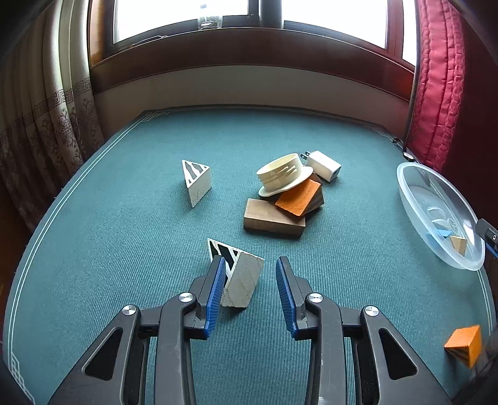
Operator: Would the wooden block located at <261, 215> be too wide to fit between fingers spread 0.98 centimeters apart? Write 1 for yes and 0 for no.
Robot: 1
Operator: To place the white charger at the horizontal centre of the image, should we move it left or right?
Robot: left
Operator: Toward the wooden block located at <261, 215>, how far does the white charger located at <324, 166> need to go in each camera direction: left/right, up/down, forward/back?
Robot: 9 centimeters to the left; 6 centimeters down; 5 centimeters back
